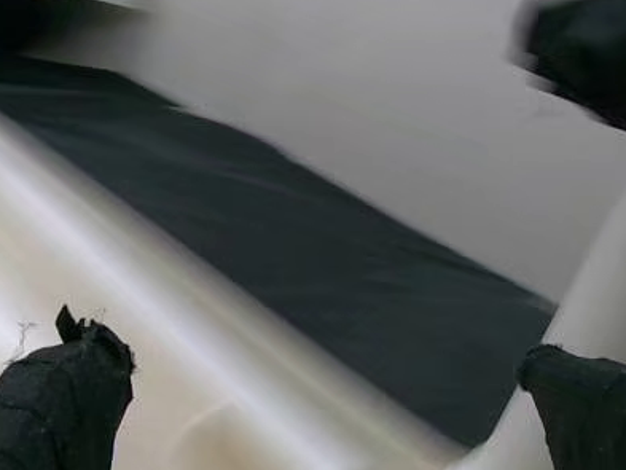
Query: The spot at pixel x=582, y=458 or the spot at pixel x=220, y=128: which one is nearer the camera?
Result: The spot at pixel x=582, y=458.
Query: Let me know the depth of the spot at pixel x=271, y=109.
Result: 32.6 inches.
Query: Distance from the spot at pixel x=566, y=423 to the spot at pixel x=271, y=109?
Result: 30.0 inches.
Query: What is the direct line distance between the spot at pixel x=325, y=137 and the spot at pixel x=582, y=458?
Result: 29.0 inches.
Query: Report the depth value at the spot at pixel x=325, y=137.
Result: 31.9 inches.
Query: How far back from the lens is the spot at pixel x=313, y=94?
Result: 32.0 inches.
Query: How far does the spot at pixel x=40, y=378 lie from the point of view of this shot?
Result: 3.1 inches.
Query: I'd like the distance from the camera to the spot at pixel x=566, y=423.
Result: 3.7 inches.
